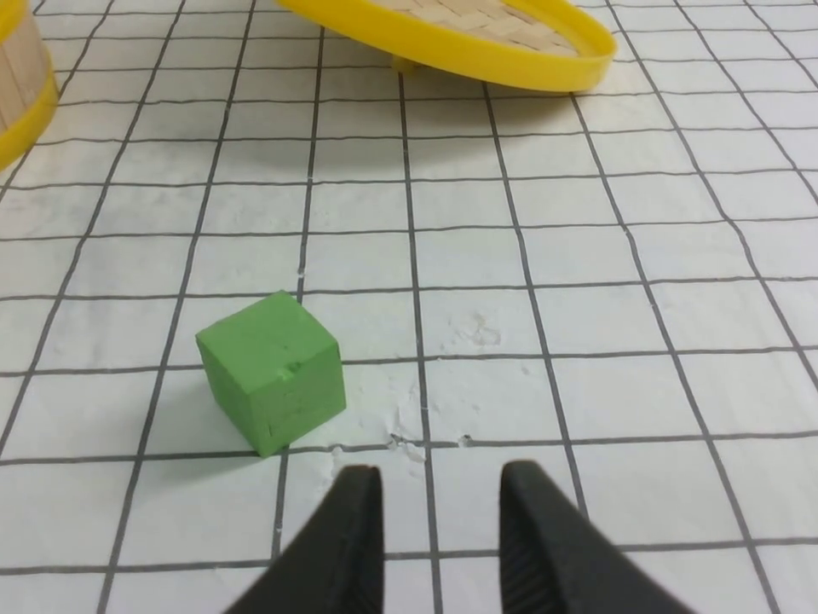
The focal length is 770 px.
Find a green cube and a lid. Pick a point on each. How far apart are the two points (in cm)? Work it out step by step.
Green cube: pixel (273, 370), depth ≈ 22.4 cm
Lid: pixel (461, 35), depth ≈ 30.9 cm
Difference across the image ≈ 14.2 cm
Depth difference = 30.9 - 22.4 = 8.5 cm
Total distance = √(difference across the image² + depth difference²) = √(14.2² + 8.5²) = 16.5 cm
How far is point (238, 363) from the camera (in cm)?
22.6
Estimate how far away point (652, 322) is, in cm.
28.1
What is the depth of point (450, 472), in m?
0.237
